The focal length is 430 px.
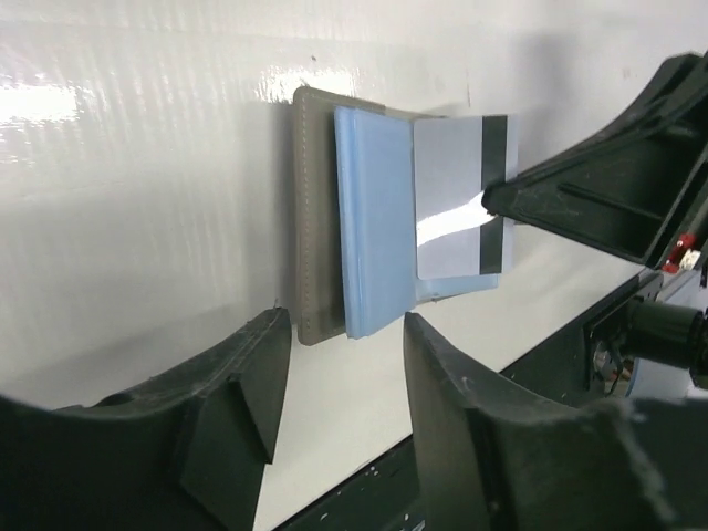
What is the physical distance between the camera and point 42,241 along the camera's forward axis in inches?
5.45

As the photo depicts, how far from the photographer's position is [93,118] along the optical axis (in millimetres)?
142

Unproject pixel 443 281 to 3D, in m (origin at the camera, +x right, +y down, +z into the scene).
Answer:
(0.046, 0.006, 0.234)

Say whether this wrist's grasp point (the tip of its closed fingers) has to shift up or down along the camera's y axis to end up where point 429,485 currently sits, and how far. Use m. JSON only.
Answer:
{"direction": "down", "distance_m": 0.029}

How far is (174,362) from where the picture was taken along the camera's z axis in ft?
0.56

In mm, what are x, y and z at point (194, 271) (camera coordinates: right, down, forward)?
(-65, 1, 169)

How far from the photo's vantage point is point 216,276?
17.5 cm

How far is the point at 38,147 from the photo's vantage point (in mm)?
134

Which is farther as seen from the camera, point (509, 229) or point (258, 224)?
point (509, 229)

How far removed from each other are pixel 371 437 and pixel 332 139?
0.16 meters

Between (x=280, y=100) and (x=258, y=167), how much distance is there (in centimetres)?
3.0

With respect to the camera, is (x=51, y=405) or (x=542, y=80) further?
(x=542, y=80)

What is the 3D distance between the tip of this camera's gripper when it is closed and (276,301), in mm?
53

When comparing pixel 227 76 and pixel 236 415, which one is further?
pixel 227 76

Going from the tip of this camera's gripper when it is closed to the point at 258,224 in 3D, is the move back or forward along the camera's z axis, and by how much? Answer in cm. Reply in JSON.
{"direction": "forward", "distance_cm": 3.3}

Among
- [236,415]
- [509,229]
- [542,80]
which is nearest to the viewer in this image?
[236,415]

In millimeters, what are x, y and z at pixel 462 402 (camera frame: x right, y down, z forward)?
(17, 22, 70)

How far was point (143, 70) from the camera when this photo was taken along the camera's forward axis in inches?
5.84

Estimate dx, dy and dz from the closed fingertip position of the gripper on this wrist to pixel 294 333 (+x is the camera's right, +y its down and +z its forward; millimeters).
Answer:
(-25, 14, 50)

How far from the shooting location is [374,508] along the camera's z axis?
9.91 inches

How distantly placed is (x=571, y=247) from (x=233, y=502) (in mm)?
351

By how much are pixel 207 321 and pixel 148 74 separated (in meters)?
0.09

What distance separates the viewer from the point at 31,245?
13.7 centimetres

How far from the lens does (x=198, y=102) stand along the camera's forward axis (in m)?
0.16

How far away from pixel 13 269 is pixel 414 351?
12.8 cm

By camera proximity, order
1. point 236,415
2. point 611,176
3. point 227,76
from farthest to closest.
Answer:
point 611,176
point 227,76
point 236,415

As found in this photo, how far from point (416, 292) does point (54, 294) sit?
156 millimetres
